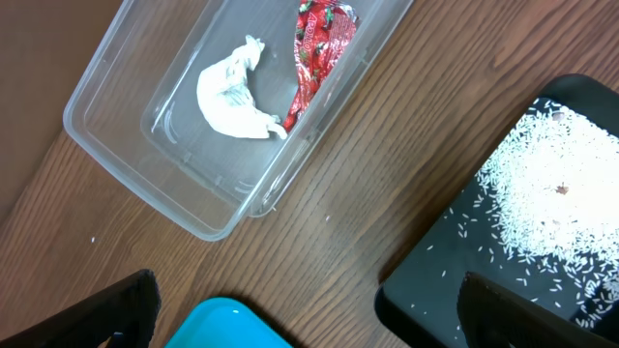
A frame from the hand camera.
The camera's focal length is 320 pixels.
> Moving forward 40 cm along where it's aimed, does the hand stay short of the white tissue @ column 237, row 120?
no
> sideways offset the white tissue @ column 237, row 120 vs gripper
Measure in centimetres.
left 7.0 cm
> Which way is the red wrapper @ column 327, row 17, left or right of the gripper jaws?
right
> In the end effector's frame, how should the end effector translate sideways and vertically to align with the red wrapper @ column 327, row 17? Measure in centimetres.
right 1.7 cm, then up 8.1 cm
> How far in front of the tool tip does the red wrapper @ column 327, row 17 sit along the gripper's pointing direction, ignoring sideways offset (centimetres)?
25.0 cm
